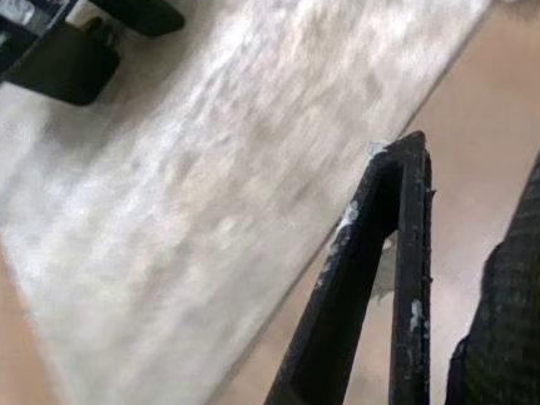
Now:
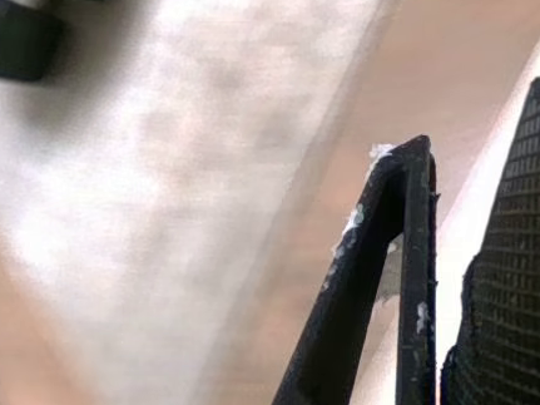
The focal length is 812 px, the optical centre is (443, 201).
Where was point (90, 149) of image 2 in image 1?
[120, 178]
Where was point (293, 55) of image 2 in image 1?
[335, 120]
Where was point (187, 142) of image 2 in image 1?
[216, 185]
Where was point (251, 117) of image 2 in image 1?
[282, 171]
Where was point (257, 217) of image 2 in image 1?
[272, 268]
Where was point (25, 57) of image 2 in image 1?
[73, 78]
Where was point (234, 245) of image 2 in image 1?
[244, 291]
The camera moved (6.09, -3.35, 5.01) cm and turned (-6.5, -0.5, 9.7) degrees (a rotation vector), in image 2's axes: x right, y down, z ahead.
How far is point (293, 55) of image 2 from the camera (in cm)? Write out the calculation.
Same point in image 1: (335, 120)
Lens distortion: small
Without the rotation = (335, 120) rotated by (6.5, 0.5, -9.7) degrees = (320, 45)
Parallax in x = 320 - 293 = 27 px
Pixels from centre = 320 - 443 = -123 px
Depth = (focal length · move right - pixels from centre · move ahead) / parallax = (812 · 6.09 - (-123) · 5.01) / 27 = (4945.08 - (-616.23)) / 27 = 5561.31 / 27 = 206.0 cm
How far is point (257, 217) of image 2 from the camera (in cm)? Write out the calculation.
Same point in image 1: (272, 268)
Lens distortion: small
Without the rotation = (272, 268) rotated by (6.5, 0.5, -9.7) degrees = (286, 203)
Parallax in x = 286 - 257 = 29 px
Pixels from centre = 286 - 443 = -157 px
Depth = (focal length · move right - pixels from centre · move ahead) / parallax = (812 · 6.09 - (-157) · 5.01) / 29 = (4945.08 - (-786.57)) / 29 = 5731.65 / 29 = 197.6 cm
